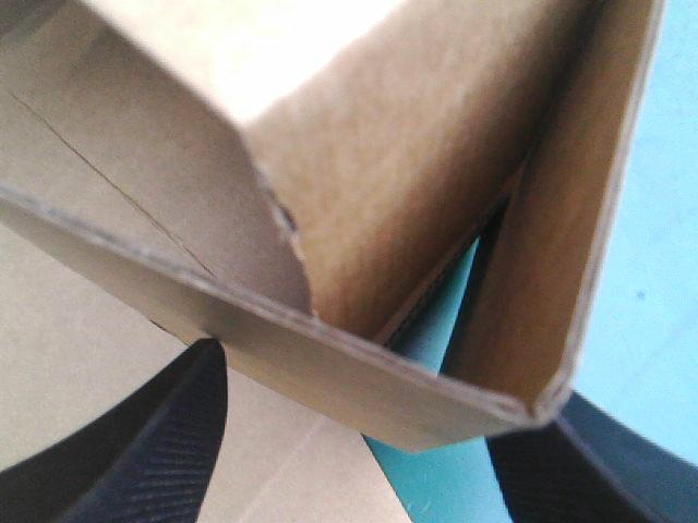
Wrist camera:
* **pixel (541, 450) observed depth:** 9.1 cm
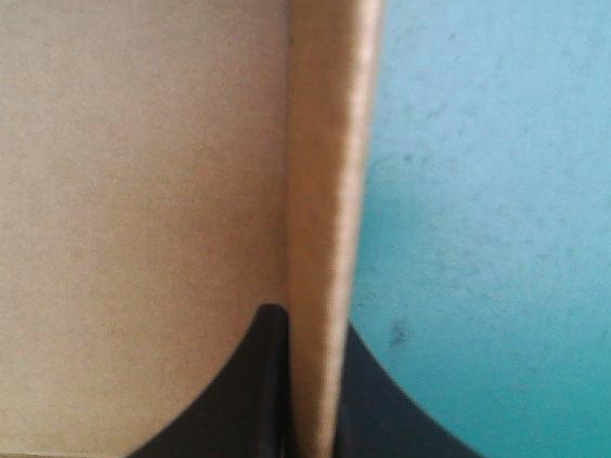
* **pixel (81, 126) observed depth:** 14.8 cm
